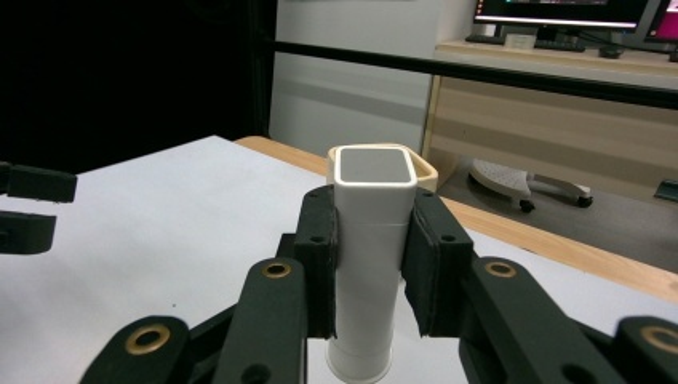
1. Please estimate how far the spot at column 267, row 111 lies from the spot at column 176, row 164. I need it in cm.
Straight line: 124.7 centimetres.
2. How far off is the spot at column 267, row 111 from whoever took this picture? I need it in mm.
Around 1726 millimetres.
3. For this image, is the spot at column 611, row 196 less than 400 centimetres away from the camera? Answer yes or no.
yes
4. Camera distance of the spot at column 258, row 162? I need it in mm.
I'd estimate 556 millimetres.
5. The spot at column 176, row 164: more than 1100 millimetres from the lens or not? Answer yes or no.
no
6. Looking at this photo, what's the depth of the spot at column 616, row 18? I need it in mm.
Somewhere near 1268 millimetres.
